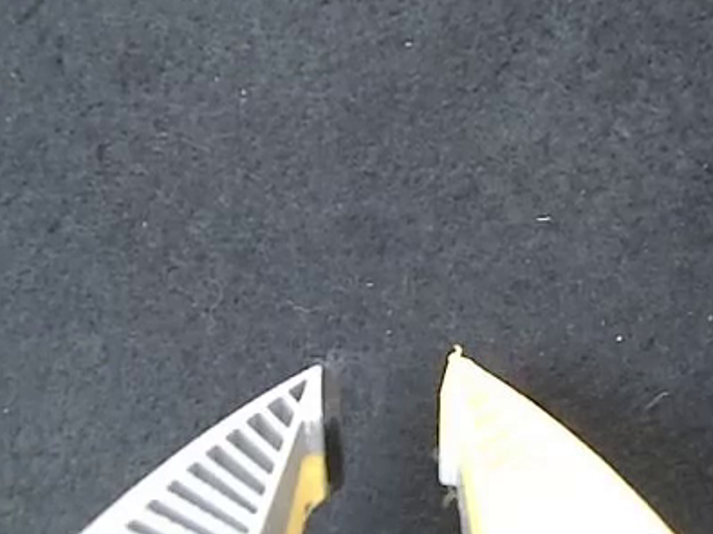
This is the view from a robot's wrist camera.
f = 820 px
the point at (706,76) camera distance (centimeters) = 15
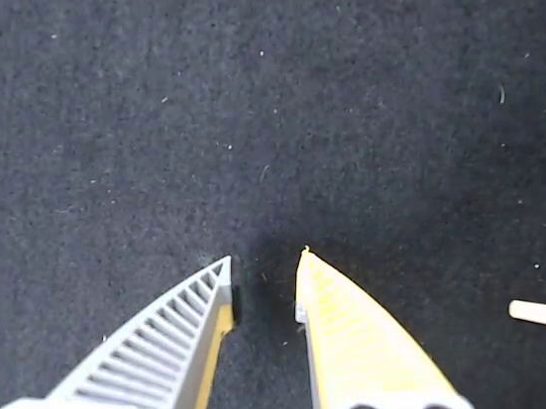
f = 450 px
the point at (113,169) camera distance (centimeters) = 14
